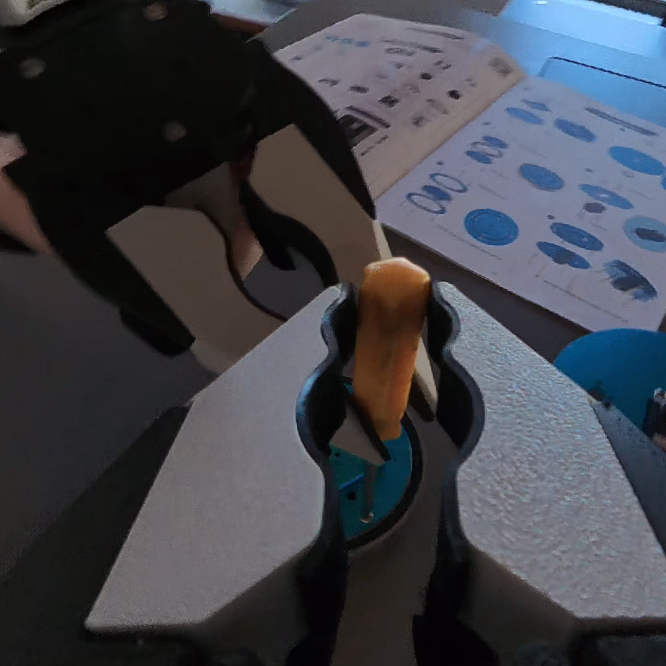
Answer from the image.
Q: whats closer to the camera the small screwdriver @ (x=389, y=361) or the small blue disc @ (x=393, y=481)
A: That would be the small screwdriver.
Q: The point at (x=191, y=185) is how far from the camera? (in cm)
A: Its depth is about 19.3 centimetres.
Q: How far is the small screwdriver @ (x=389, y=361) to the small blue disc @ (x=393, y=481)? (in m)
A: The distance is about 0.126 metres.
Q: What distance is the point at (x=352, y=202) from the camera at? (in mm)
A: Depth: 184 millimetres.
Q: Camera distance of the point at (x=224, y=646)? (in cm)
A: It's 6.4 centimetres away.
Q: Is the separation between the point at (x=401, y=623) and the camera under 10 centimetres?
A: nope
